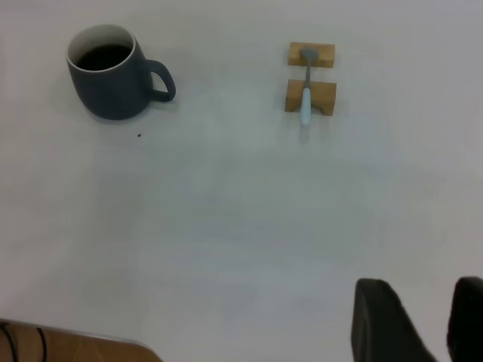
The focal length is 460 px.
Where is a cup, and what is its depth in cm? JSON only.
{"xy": [101, 81], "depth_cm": 52.4}
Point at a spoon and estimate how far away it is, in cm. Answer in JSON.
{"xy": [311, 54], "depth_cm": 62.0}
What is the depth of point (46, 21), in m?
0.675
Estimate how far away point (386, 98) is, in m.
0.592
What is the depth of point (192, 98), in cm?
59.9
